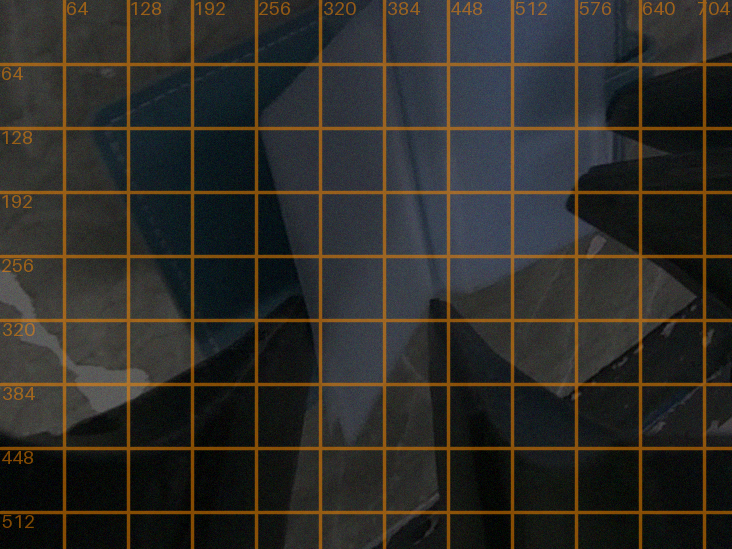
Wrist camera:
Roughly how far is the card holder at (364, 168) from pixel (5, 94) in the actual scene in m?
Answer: 0.078 m
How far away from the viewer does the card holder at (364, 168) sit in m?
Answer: 0.153 m
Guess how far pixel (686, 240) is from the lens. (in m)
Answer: 0.147 m
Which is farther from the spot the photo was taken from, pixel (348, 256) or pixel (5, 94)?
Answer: Pixel (348, 256)
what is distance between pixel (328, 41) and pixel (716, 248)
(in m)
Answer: 0.104 m
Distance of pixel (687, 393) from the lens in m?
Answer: 0.337 m
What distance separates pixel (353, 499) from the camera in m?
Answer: 0.244 m
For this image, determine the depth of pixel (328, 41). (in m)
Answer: 0.145 m
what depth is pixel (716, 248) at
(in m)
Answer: 0.145 m
